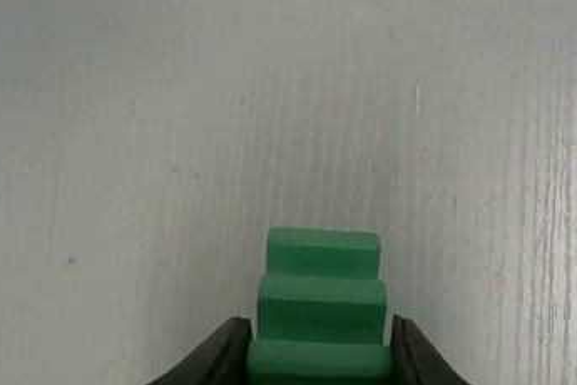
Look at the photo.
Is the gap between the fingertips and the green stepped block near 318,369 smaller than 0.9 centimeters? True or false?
false
